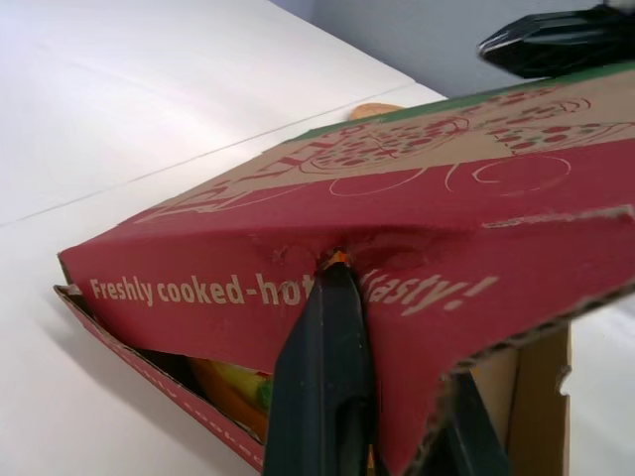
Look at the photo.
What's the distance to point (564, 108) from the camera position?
The camera is 13.5 cm from point (564, 108).
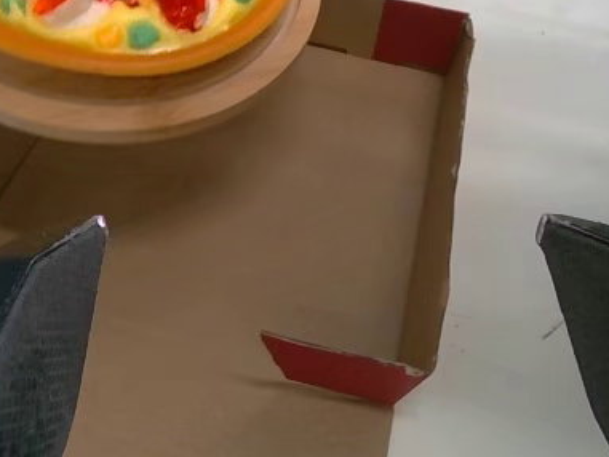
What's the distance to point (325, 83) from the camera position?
The camera is 36.8 cm from point (325, 83).
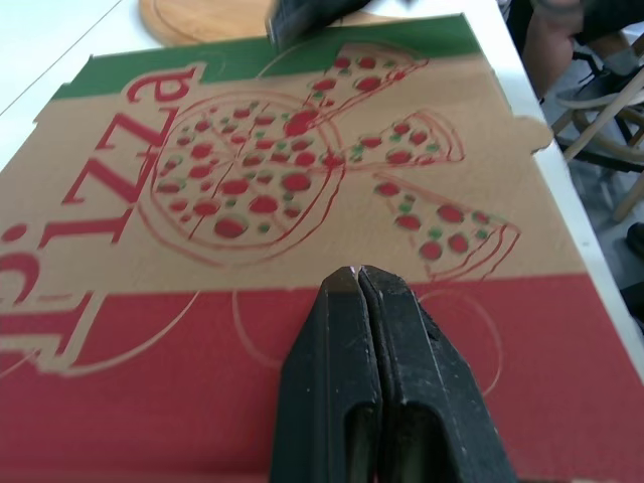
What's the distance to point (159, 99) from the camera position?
The camera is 18.7 cm from point (159, 99).
